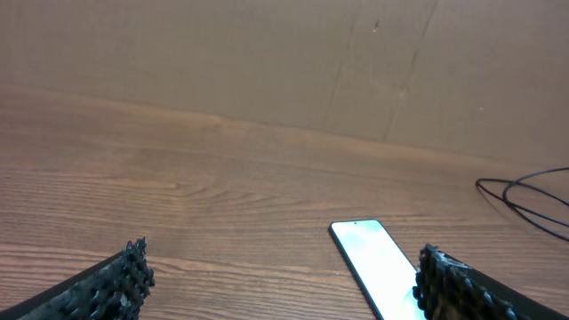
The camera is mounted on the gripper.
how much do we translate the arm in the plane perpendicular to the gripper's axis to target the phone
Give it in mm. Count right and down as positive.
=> +105, +173
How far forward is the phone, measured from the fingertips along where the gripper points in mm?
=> 169
